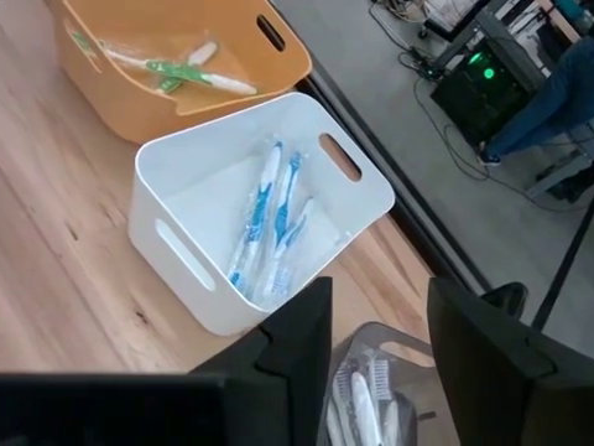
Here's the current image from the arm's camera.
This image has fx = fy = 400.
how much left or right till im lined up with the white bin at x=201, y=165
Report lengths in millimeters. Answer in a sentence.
The side offset from the fingertips to the white bin works out to 127 mm to the left.
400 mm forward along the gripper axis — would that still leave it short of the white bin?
no
